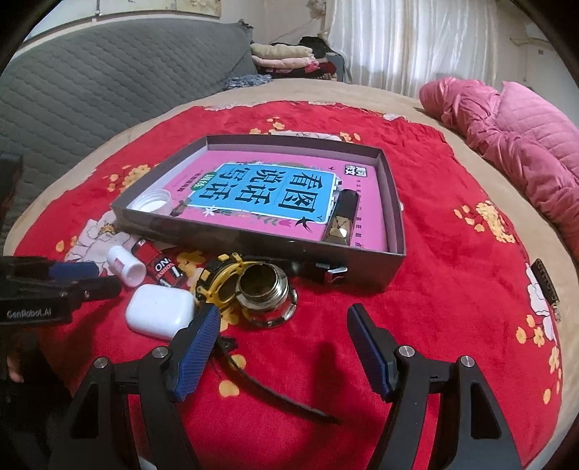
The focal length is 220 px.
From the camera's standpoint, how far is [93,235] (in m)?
0.207

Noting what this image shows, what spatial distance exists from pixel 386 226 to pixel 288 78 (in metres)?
1.797

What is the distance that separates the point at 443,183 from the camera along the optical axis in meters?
0.288

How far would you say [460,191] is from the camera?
278mm

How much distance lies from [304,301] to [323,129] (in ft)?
1.307

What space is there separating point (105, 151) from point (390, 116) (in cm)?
87.0

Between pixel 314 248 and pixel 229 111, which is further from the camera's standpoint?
pixel 229 111

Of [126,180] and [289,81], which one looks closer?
[126,180]

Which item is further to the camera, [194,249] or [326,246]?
[194,249]

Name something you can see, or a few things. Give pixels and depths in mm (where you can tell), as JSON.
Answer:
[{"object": "black-and-gold tube", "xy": [342, 217], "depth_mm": 181}, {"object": "yellow-and-black watch", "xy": [221, 282], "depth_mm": 146}, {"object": "pink book", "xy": [253, 217], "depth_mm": 220}, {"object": "metal threaded fitting", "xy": [264, 293], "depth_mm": 136}, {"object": "grey box", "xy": [217, 224]}]

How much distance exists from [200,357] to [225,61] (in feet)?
5.401

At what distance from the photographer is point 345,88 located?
1.055 metres

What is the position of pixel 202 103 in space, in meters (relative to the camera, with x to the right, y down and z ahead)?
(-0.354, -0.617, 0.759)

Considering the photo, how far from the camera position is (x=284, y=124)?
1.385 ft

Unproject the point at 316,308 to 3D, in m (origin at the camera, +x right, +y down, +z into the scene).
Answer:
(0.022, 0.044, 0.157)

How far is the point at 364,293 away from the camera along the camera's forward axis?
0.539ft

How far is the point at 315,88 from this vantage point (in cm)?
100.4

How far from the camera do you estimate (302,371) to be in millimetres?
125
